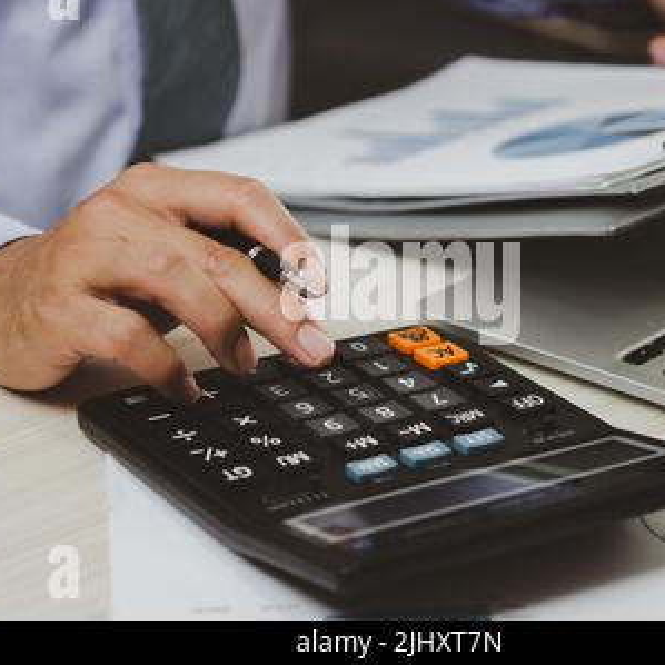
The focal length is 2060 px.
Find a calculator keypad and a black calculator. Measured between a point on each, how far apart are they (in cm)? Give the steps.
Calculator keypad: pixel (352, 421), depth ~ 62.6 cm
Black calculator: pixel (392, 461), depth ~ 60.3 cm
Gap in the image plane ~ 1.6 cm
Depth gap = 62.6 - 60.3 = 2.3 cm
Distance = sqrt(gap in the image plane**2 + depth gap**2) = sqrt(1.6**2 + 2.3**2) = 2.8 cm
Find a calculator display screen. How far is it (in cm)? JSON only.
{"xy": [470, 490], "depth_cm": 58.6}
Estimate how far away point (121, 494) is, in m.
0.622
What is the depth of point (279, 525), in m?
0.572
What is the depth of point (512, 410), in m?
0.635
